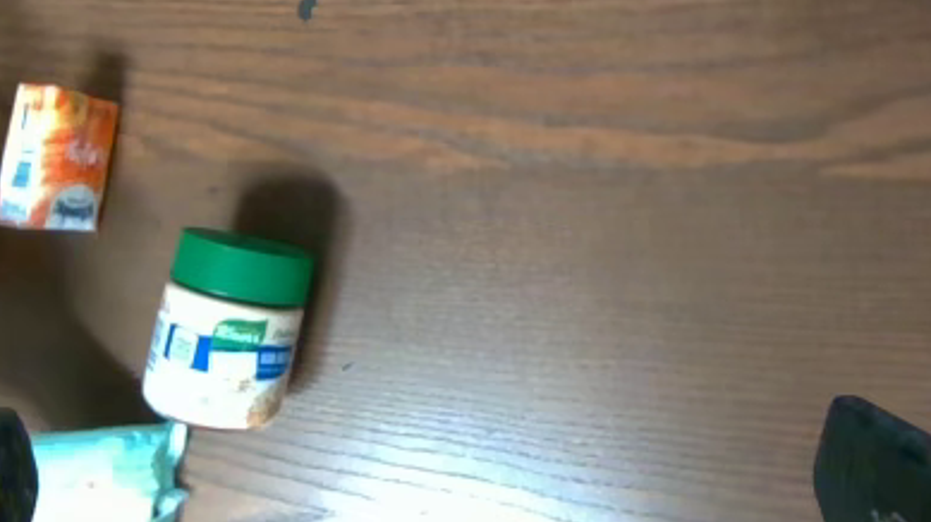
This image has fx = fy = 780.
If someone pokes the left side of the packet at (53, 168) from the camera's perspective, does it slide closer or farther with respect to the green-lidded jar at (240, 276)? Closer
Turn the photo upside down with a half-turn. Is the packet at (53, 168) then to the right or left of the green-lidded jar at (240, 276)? Right
